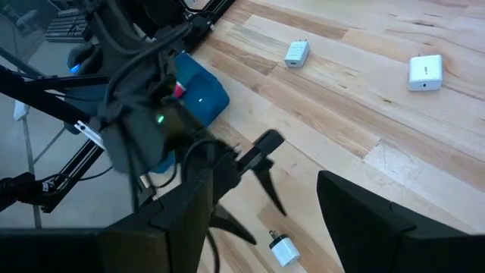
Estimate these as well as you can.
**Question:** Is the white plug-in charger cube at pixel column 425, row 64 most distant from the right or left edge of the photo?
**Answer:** Left.

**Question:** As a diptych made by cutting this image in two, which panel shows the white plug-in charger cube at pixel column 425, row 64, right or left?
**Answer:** Right.

